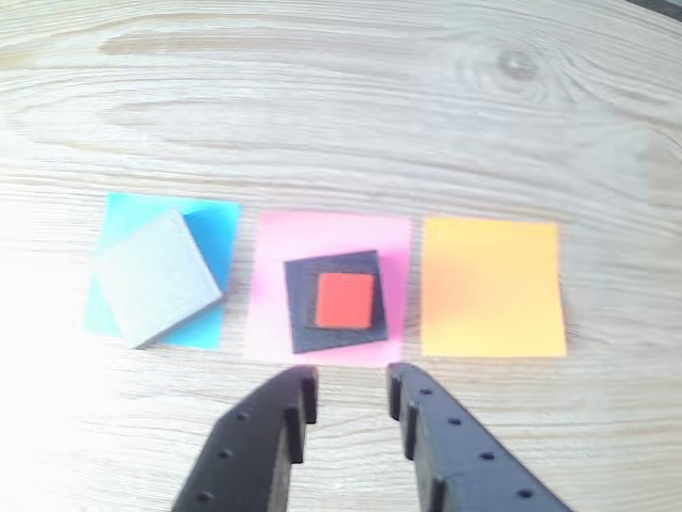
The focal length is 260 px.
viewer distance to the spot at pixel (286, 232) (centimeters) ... 30.1
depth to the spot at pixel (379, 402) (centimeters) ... 27.3
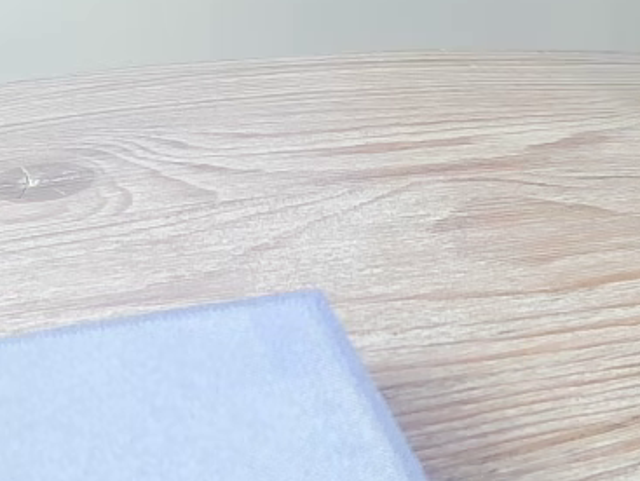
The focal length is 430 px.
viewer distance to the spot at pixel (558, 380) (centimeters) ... 15.1
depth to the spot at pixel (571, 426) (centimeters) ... 13.6
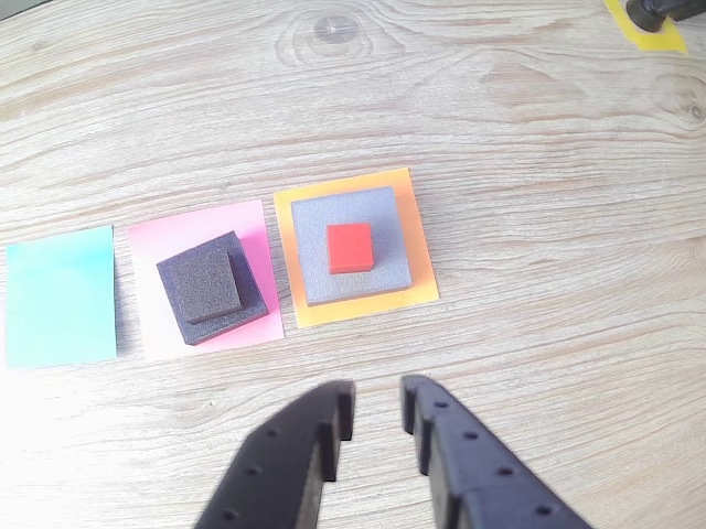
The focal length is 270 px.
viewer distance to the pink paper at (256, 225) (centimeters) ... 32.0
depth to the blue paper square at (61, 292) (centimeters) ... 30.8
